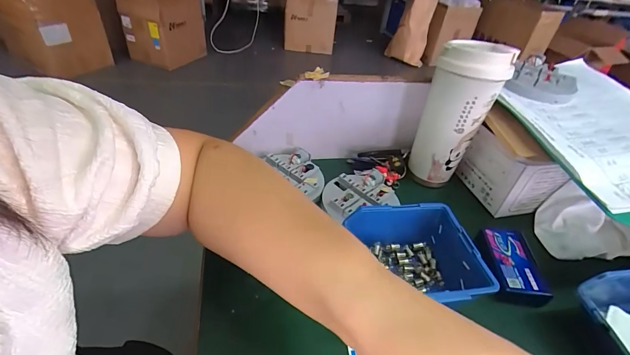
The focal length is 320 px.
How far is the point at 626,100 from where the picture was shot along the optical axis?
0.453 metres

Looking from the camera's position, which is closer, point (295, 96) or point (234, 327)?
point (234, 327)

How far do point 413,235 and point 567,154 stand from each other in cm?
18.5

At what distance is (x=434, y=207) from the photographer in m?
0.364

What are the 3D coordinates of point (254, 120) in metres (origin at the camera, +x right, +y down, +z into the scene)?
(-0.084, -0.078, 0.442)

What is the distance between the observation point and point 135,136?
0.225 metres

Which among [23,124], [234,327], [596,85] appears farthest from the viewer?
[596,85]

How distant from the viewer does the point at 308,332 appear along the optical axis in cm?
30.5

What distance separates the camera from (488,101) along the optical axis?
39.1 centimetres

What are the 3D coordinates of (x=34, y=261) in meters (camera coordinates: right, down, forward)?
(-0.150, 0.045, 0.172)

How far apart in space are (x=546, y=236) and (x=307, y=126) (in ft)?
1.142

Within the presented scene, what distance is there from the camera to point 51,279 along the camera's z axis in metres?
0.182

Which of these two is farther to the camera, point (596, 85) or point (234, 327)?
point (596, 85)

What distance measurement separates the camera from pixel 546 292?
343mm

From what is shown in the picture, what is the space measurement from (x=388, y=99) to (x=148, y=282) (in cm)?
118.3

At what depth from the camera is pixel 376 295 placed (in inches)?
6.47

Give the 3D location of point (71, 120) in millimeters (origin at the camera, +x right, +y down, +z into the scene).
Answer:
(-157, -36, 207)

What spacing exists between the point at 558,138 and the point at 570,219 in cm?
11.2

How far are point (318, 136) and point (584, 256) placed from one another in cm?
37.3

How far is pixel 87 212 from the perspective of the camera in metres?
0.203

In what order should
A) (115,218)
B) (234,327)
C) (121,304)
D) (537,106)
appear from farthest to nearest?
(121,304)
(537,106)
(234,327)
(115,218)

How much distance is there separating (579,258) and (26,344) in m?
0.535

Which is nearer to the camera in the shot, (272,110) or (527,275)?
(527,275)
